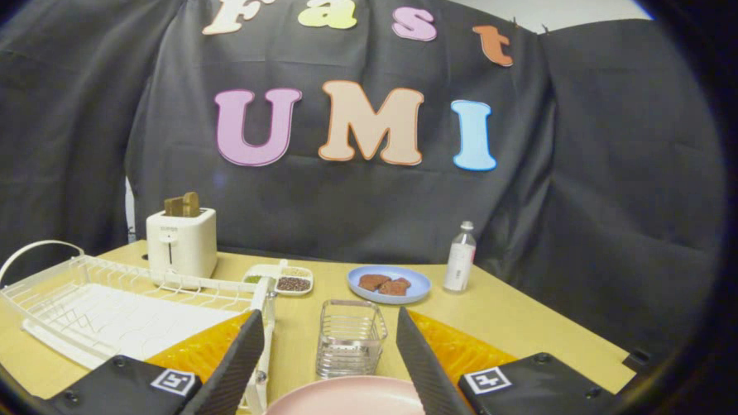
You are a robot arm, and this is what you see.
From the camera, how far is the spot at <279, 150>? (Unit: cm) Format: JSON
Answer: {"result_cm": 85.2}
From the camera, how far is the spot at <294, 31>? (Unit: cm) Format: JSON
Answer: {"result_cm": 81.3}
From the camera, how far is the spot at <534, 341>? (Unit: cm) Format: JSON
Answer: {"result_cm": 37.0}
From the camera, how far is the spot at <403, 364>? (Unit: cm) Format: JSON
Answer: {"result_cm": 33.7}
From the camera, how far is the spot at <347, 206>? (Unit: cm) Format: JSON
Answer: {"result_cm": 94.4}
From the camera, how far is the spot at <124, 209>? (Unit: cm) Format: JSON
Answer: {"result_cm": 67.6}
